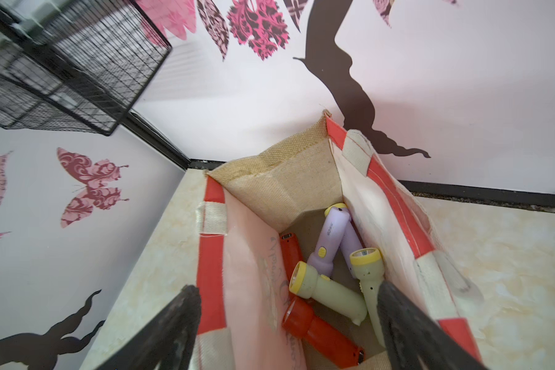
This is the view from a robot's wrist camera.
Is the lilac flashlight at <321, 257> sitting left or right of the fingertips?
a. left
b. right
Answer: b. right
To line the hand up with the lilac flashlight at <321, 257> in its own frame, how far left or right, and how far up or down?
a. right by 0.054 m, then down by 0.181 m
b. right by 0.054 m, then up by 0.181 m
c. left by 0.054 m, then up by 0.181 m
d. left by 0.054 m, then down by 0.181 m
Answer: a. right by 0.054 m, then down by 0.181 m
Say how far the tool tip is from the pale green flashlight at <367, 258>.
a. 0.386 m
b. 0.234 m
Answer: b. 0.234 m
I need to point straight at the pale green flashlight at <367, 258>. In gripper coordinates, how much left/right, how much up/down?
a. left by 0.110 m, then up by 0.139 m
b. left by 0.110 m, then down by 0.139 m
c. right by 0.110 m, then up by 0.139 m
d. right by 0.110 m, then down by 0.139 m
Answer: d. right by 0.110 m, then down by 0.139 m
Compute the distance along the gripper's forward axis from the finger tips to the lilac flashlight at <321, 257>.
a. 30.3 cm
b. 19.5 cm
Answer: b. 19.5 cm
